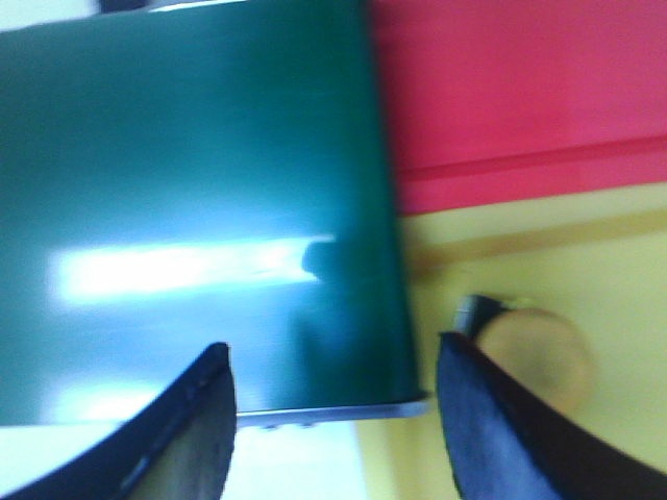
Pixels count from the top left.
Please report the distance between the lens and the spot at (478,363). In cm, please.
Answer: 9.7 cm
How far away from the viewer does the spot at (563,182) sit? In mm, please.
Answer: 227 mm
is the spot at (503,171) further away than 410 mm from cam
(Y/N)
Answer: N
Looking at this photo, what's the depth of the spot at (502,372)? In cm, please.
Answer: 9.4 cm
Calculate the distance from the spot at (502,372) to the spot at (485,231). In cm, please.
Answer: 13.7 cm
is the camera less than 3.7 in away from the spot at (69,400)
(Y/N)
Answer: N
